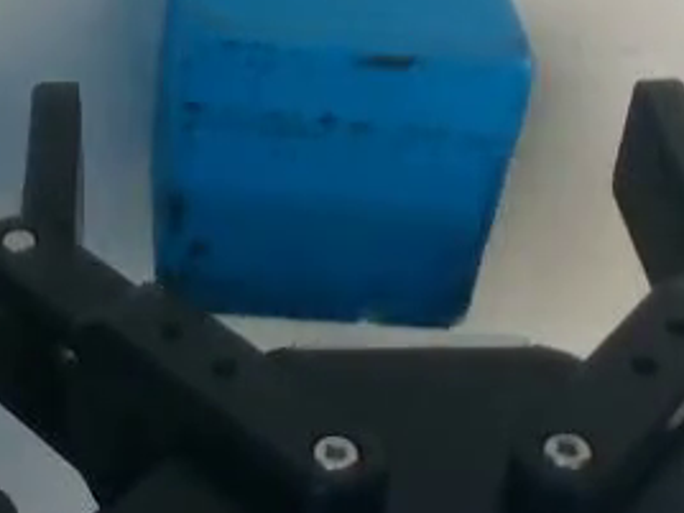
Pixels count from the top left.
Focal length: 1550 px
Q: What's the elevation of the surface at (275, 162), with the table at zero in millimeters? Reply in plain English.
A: It's 55 millimetres up.
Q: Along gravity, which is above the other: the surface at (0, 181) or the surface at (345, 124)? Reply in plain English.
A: The surface at (345, 124) is higher.
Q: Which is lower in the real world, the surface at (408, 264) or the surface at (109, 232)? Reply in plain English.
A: It's the surface at (109, 232).
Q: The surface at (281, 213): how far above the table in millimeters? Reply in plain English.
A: It's 55 millimetres up.
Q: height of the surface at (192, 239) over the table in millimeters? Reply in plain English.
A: Its height is 55 millimetres.
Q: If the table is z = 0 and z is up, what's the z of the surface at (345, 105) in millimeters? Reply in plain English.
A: It's 55 millimetres up.
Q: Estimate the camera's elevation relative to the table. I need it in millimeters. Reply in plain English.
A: The camera is at 242 millimetres.
